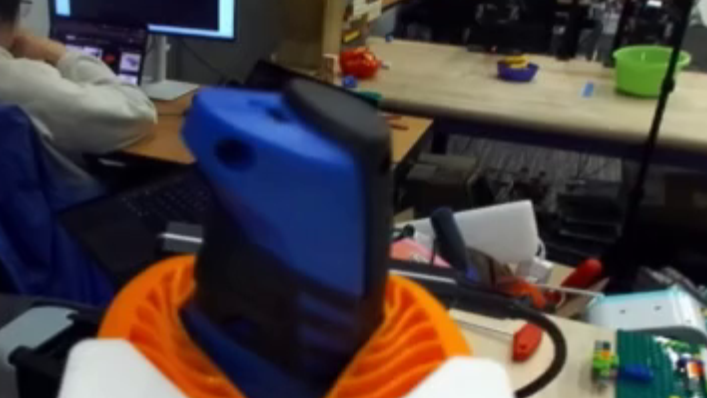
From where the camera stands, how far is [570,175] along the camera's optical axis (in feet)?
10.500

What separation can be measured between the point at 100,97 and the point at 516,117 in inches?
46.47

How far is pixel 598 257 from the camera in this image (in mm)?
2409

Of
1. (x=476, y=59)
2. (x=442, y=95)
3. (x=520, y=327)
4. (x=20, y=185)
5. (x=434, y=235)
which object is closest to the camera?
(x=520, y=327)

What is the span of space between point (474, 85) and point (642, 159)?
2.112 ft

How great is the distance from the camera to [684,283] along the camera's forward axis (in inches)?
41.31

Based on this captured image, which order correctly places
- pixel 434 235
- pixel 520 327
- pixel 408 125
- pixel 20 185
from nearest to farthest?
1. pixel 520 327
2. pixel 434 235
3. pixel 20 185
4. pixel 408 125

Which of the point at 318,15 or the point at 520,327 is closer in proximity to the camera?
the point at 520,327

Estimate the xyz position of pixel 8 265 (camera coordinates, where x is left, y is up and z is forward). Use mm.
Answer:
(667, -126, 1345)

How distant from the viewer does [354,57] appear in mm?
2494

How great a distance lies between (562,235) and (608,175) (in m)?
0.874

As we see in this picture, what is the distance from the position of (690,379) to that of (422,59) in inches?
84.71

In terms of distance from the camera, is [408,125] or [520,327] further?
[408,125]

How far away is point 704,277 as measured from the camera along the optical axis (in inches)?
86.89

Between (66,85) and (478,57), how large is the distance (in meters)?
1.803

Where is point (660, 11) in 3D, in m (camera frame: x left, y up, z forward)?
(-1.187, 0.732, 3.076)

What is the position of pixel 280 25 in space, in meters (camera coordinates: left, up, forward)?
(0.249, 0.582, 2.476)

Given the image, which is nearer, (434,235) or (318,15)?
(434,235)

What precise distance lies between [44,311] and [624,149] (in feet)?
6.306

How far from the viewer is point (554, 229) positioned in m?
2.595

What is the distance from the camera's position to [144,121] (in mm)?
1559

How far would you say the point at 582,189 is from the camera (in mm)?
2867

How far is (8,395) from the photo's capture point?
1.273 feet
